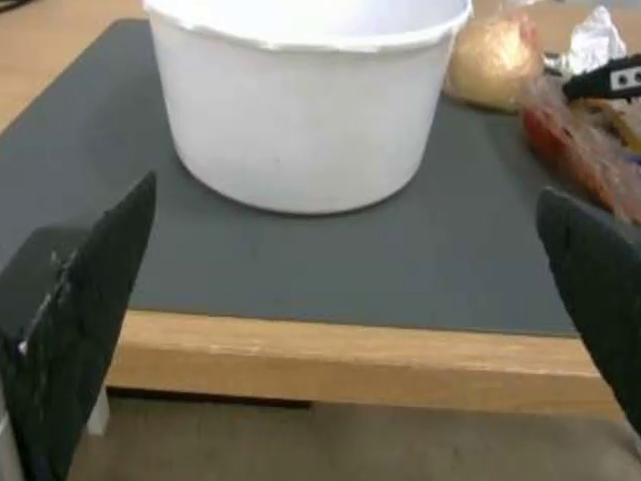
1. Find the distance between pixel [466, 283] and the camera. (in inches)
11.5 inches.
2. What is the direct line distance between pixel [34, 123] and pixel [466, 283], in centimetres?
34.2 centimetres.
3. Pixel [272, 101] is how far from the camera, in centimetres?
28.0 centimetres.
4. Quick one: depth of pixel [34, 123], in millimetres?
389 millimetres.
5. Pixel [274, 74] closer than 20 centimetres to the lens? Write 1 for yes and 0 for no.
0
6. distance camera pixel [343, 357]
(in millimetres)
249 millimetres.
